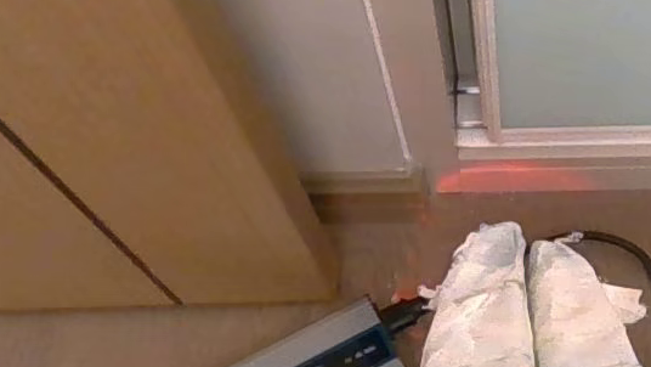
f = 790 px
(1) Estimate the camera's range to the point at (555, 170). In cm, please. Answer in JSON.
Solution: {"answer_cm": 80.1}
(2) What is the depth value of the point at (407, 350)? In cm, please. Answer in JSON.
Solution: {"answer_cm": 76.5}
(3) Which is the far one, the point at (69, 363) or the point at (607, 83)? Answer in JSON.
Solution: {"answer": "point at (69, 363)"}
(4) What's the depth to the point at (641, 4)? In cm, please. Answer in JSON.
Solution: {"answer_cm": 62.2}
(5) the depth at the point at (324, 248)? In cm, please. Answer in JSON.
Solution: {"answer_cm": 76.2}
